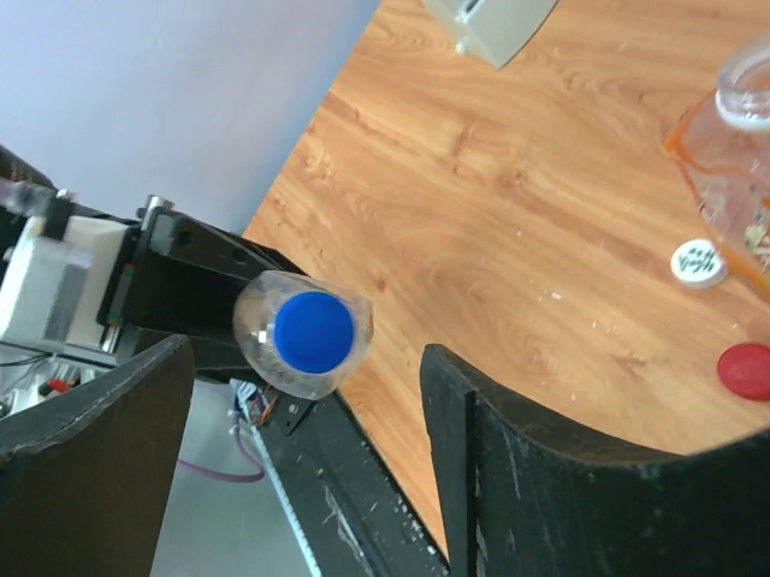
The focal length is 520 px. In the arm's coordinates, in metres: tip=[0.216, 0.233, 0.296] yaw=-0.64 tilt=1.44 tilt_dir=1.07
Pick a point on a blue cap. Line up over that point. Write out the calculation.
Blue cap: at (314, 327)
Going straight down, the gripper lands at: (656, 465)
Gap right in the image ≈ -0.017 m
Gap up in the image ≈ 0.017 m
Image right, in the arm's axes = (cos(yaw), sin(yaw)) = (cos(-0.64), sin(-0.64)) = (0.802, -0.597)
Image up, in the arm's axes = (-sin(yaw), cos(yaw)) = (0.597, 0.802)
Move = gap right × image right + gap up × image up = -0.017 × (0.802, -0.597) + 0.017 × (0.597, 0.802) = (-0.003, 0.024) m
New position = tip + move = (0.216, 0.233) + (-0.003, 0.024) = (0.213, 0.257) m
Length of the move = √((-0.003)² + 0.024²) = 0.024 m
Lined up before moving (within 0.02 m)? 0.024 ≥ 0.02, so no
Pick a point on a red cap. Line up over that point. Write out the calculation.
Red cap: at (753, 372)
Going straight down, the gripper lands at: (656, 465)
Gap right in the image ≈ 0.065 m
Gap up in the image ≈ 0.040 m
Image right, in the arm's axes = (cos(yaw), sin(yaw)) = (cos(-0.64), sin(-0.64)) = (0.802, -0.597)
Image up, in the arm's axes = (-sin(yaw), cos(yaw)) = (0.597, 0.802)
Move = gap right × image right + gap up × image up = 0.065 × (0.802, -0.597) + 0.040 × (0.597, 0.802) = (0.076, -0.007) m
New position = tip + move = (0.216, 0.233) + (0.076, -0.007) = (0.292, 0.226) m
Length of the move = √(0.076² + (-0.007)²) = 0.076 m
Lined up before moving (within 0.02 m)? 0.076 ≥ 0.02, so no
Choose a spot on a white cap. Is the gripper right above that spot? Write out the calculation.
White cap: at (697, 263)
Going straight down, the gripper lands at: (656, 465)
Gap right in the image ≈ 0.060 m
Gap up in the image ≈ 0.112 m
Image right, in the arm's axes = (cos(yaw), sin(yaw)) = (cos(-0.64), sin(-0.64)) = (0.802, -0.597)
Image up, in the arm's axes = (-sin(yaw), cos(yaw)) = (0.597, 0.802)
Move = gap right × image right + gap up × image up = 0.060 × (0.802, -0.597) + 0.112 × (0.597, 0.802) = (0.115, 0.054) m
New position = tip + move = (0.216, 0.233) + (0.115, 0.054) = (0.331, 0.287) m
Length of the move = √(0.115² + 0.054²) = 0.127 m
Lined up (within 0.02 m)? 0.127 ≥ 0.02, so no
